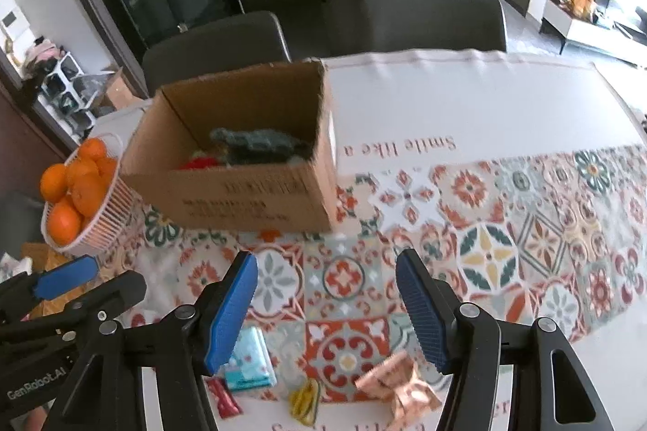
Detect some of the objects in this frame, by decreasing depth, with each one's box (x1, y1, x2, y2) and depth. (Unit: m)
- cardboard box: [102, 68, 143, 110]; 1.313 m
- black chair: [142, 11, 290, 95]; 0.531 m
- orange fruit: [78, 138, 107, 161]; 0.414 m
- orange fruit: [95, 157, 117, 188]; 0.411 m
- white plastic basket: [41, 133, 135, 257]; 0.362 m
- cardboard box: [121, 62, 336, 232]; 0.343 m
- orange fruit: [71, 173, 106, 217]; 0.316 m
- red candy wrapper: [206, 377, 243, 419]; 0.229 m

